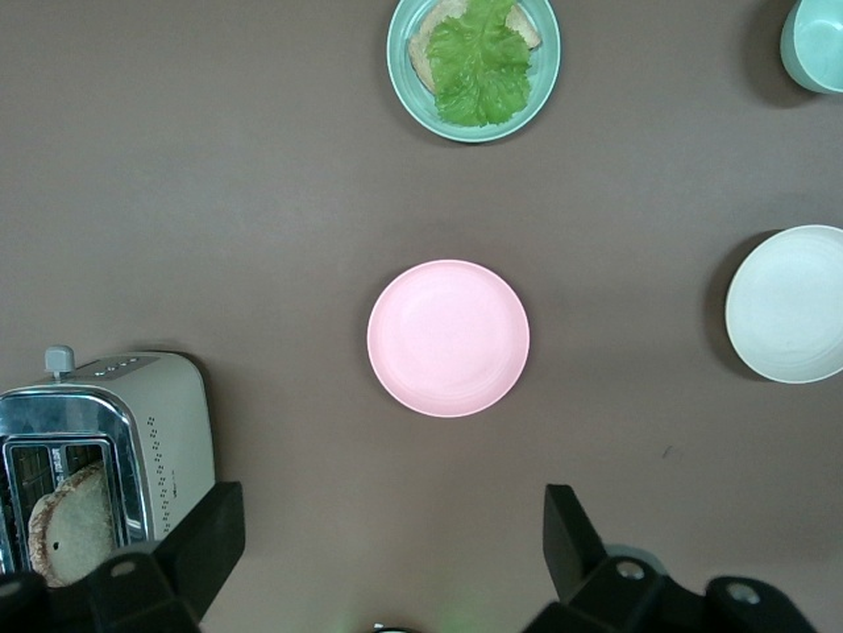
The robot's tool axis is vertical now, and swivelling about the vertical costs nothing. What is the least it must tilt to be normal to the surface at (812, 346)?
3°
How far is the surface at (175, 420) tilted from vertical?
0°
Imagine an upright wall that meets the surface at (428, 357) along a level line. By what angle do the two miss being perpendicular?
1°
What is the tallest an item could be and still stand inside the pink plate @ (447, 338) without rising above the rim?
1.7 cm
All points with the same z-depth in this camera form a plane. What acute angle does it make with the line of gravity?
81°
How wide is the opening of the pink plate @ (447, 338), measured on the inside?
18.6 cm
